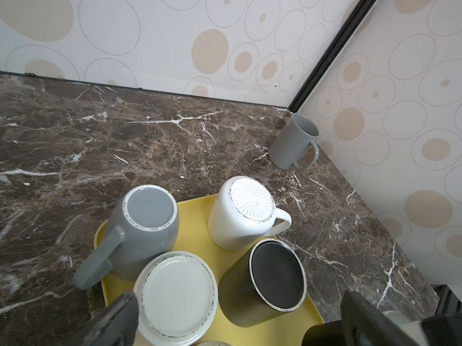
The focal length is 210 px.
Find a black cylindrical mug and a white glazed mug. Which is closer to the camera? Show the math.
Black cylindrical mug: at (262, 287), depth ~ 22.6 cm
White glazed mug: at (244, 213), depth ~ 28.2 cm
Compare the depths: 22.6 < 28.2
Answer: black cylindrical mug
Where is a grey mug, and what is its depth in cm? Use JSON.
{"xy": [300, 133], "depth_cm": 47.3}
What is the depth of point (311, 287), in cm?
37.5
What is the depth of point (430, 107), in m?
0.561
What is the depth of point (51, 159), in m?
0.301
